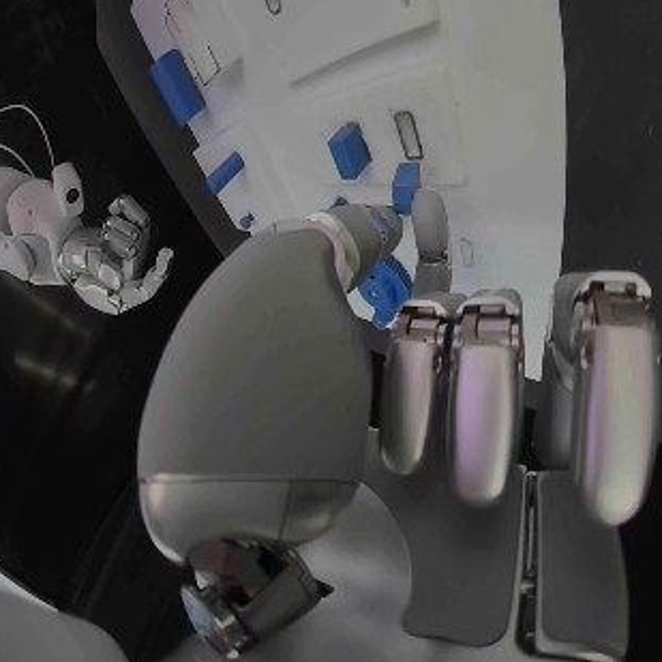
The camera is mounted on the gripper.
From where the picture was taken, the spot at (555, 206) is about 106 mm away.
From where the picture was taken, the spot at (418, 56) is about 102 mm away.
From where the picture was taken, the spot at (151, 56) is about 269 mm away.
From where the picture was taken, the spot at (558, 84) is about 71 mm away.
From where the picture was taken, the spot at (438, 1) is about 79 mm away.
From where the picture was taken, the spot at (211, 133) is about 280 mm away.
